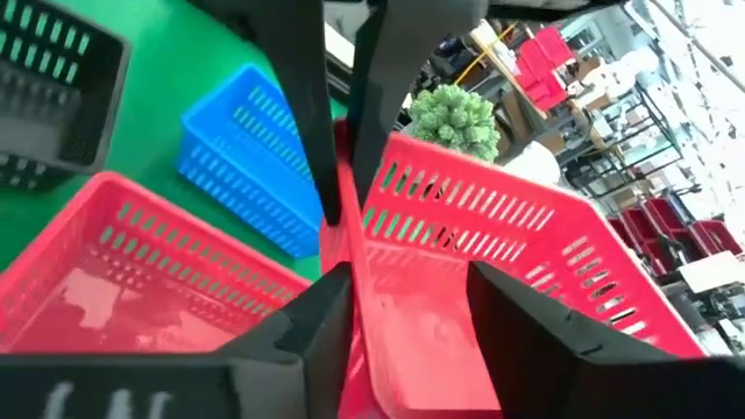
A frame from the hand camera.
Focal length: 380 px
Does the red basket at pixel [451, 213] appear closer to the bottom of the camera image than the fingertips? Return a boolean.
False
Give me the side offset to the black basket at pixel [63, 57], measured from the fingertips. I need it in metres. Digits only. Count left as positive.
0.207
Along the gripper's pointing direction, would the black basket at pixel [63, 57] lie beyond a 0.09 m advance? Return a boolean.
True
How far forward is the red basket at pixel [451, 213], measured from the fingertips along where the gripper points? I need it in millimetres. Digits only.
91
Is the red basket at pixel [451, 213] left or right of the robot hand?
right
